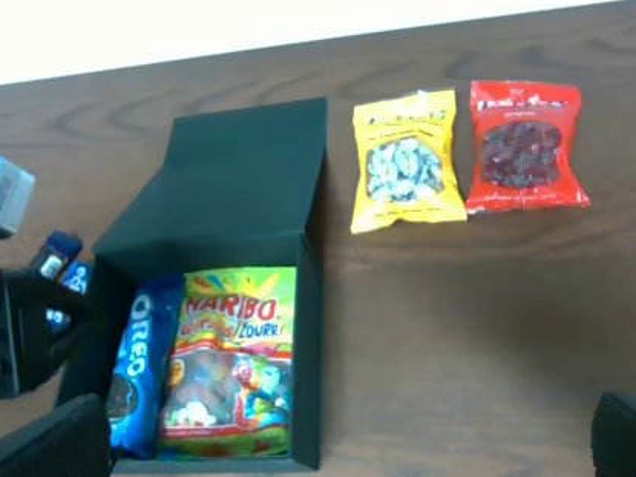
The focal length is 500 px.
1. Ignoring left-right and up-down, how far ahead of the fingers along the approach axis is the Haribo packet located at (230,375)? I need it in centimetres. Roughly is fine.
28 centimetres
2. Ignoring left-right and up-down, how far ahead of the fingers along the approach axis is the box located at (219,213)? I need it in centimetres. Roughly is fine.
37 centimetres
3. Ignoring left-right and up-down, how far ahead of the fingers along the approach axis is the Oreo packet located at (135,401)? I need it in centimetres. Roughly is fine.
25 centimetres
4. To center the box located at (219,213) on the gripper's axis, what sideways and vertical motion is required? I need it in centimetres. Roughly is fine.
12 centimetres left, 9 centimetres down
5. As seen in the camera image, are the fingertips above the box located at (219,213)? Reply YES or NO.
NO
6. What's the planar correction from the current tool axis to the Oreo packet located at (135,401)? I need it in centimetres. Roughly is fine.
18 centimetres left, 22 centimetres down
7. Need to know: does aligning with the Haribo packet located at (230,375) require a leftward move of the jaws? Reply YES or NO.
YES
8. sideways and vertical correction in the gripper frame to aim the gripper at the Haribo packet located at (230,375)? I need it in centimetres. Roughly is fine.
10 centimetres left, 21 centimetres down
